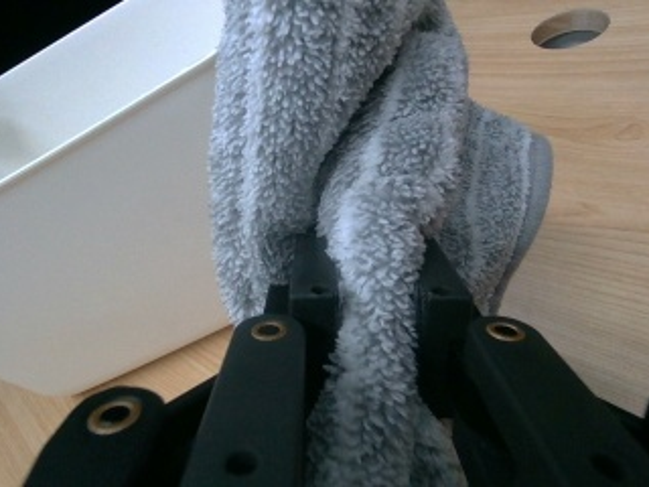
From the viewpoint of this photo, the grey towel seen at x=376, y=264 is 8 centimetres away.
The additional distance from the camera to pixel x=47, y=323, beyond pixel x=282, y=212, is 13 centimetres.
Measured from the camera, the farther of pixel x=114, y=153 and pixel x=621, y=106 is pixel x=621, y=106.
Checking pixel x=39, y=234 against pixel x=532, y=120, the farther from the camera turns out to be pixel x=532, y=120.
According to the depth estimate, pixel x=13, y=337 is 23 centimetres from the camera.
